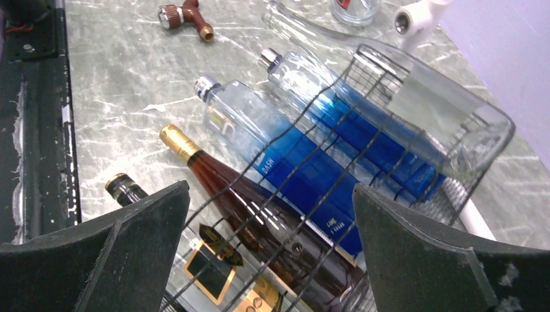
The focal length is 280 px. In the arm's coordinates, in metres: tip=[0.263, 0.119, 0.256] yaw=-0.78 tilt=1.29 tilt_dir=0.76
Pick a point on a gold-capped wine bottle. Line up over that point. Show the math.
Gold-capped wine bottle: at (264, 233)
Spot straight below the gripper: (262, 237)
Gap right in the image ≈ 0.002 m
Gap up in the image ≈ 0.004 m
Image right, in the arm's axes = (cos(yaw), sin(yaw)) = (cos(-0.78), sin(-0.78)) = (0.711, -0.703)
Image up, in the arm's axes = (-sin(yaw), cos(yaw)) = (0.703, 0.711)
Move = gap right × image right + gap up × image up = 0.002 × (0.711, -0.703) + 0.004 × (0.703, 0.711) = (0.004, 0.001) m
Goal = tip + move = (0.263, 0.119) + (0.004, 0.001) = (0.267, 0.120) m
Length of the move = √(0.004² + 0.001²) = 0.004 m
Lined up already (within 0.02 m)? 0.004 < 0.02, so yes
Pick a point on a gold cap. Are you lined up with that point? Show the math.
Gold cap: at (182, 145)
Spot straight below the gripper: (262, 237)
Gap right in the image ≈ -0.108 m
Gap up in the image ≈ 0.117 m
Image right, in the arm's axes = (cos(yaw), sin(yaw)) = (cos(-0.78), sin(-0.78)) = (0.711, -0.703)
Image up, in the arm's axes = (-sin(yaw), cos(yaw)) = (0.703, 0.711)
Move = gap right × image right + gap up × image up = -0.108 × (0.711, -0.703) + 0.117 × (0.703, 0.711) = (0.005, 0.159) m
Goal = tip + move = (0.263, 0.119) + (0.005, 0.159) = (0.268, 0.278) m
Length of the move = √(0.005² + 0.159²) = 0.159 m
Lined up (within 0.02 m)? 0.159 ≥ 0.02, so no
